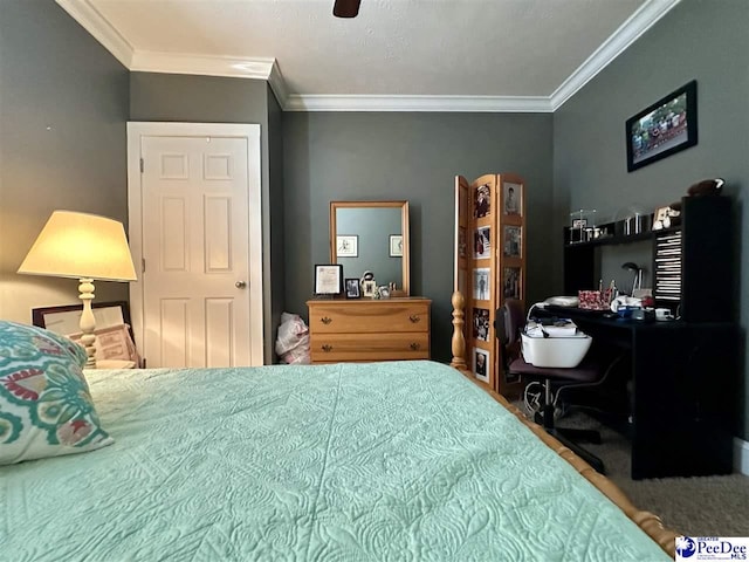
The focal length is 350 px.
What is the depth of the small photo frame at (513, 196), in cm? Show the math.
Edge pixels: (513, 182), (513, 215)
Actual size ≈ 27.3 cm
Size in the image = 215 − 182 = 33 px
Depth = focal length × actual size ÷ size in the image = 350 × 27.3 ÷ 33 = 289.5 cm
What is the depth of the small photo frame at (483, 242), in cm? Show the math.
Edge pixels: (481, 226), (481, 258)
Actual size ≈ 27.2 cm
Size in the image = 258 − 226 = 32 px
Depth = focal length × actual size ÷ size in the image = 350 × 27.2 ÷ 32 = 297.5 cm
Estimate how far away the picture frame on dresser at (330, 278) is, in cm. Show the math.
Edge pixels: (328, 264), (328, 295)
Actual size ≈ 27.9 cm
Size in the image = 295 − 264 = 31 px
Depth = focal length × actual size ÷ size in the image = 350 × 27.9 ÷ 31 = 315.0 cm
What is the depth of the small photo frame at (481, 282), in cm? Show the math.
Edge pixels: (481, 268), (481, 300)
Actual size ≈ 27.6 cm
Size in the image = 300 − 268 = 32 px
Depth = focal length × actual size ÷ size in the image = 350 × 27.6 ÷ 32 = 301.9 cm
